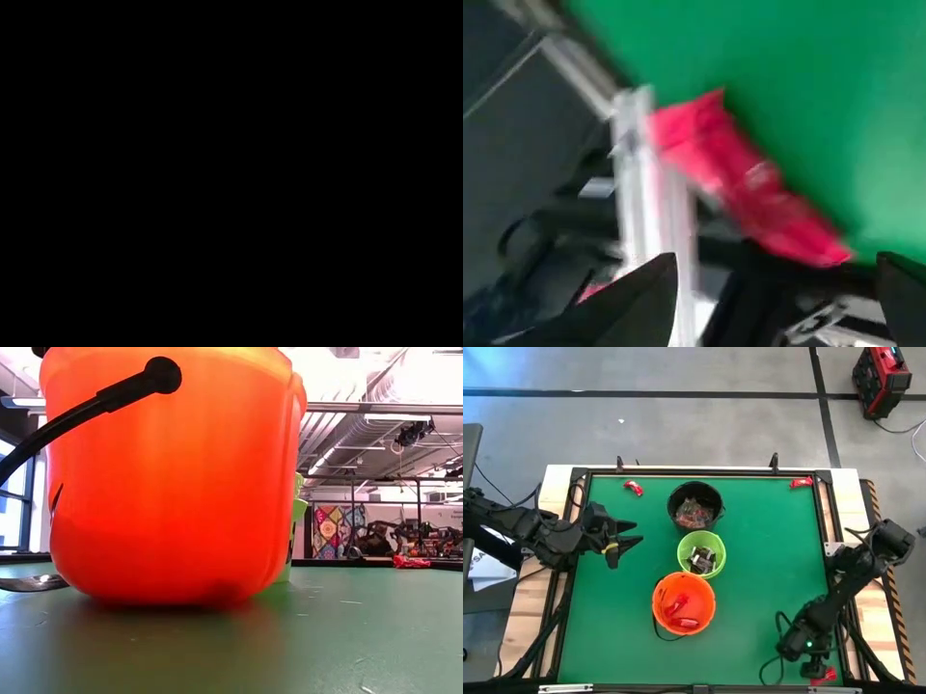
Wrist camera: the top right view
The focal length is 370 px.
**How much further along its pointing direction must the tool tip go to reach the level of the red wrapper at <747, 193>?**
about 22 mm

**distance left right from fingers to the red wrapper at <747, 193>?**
left 11 mm

